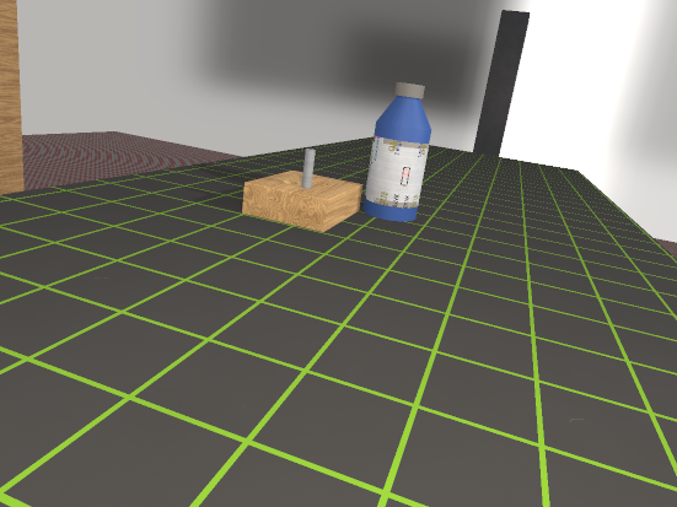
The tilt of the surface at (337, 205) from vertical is 0 deg.
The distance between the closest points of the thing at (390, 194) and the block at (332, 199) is 5 mm.
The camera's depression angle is 19 deg.
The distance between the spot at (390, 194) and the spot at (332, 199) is 87 mm.
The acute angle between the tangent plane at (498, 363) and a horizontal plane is 0 deg.
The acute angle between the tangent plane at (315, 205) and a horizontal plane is 89 deg.
